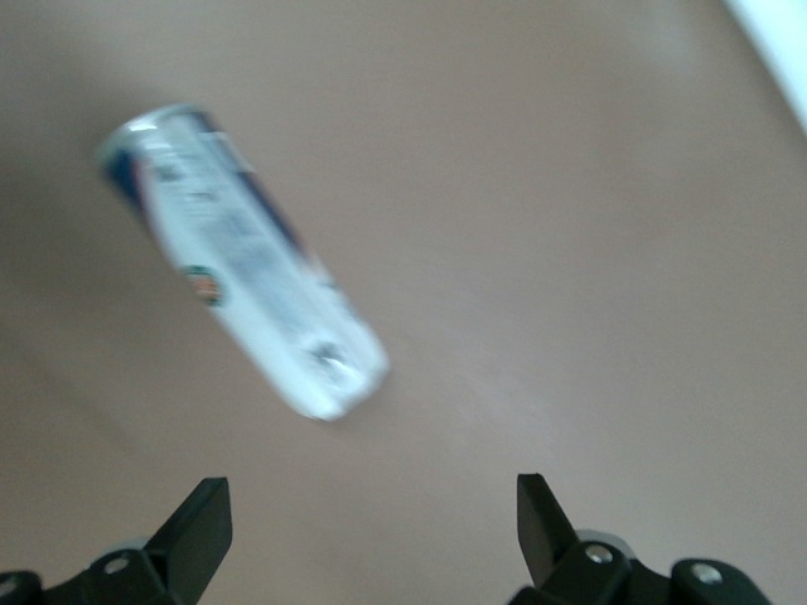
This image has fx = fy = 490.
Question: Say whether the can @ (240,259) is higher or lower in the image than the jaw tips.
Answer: The can @ (240,259) is higher in the image.

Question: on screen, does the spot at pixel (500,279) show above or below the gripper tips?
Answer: In the camera image, the spot at pixel (500,279) is above the gripper tips.

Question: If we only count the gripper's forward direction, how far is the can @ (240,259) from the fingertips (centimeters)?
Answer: To be level with the can @ (240,259), the gripper must still advance 14.1 centimeters.

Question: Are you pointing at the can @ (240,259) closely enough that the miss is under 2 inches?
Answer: No.

